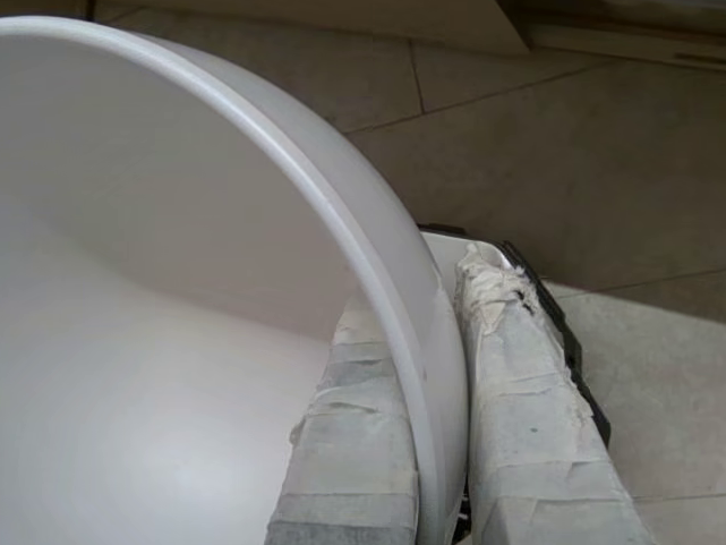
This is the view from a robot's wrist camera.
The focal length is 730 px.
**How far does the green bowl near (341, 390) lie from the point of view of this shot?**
I don't see a green bowl.

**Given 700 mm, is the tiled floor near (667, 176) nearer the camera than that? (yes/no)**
No.

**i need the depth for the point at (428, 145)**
Maybe 1249 mm.

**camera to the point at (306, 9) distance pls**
The point at (306, 9) sits about 1128 mm away.

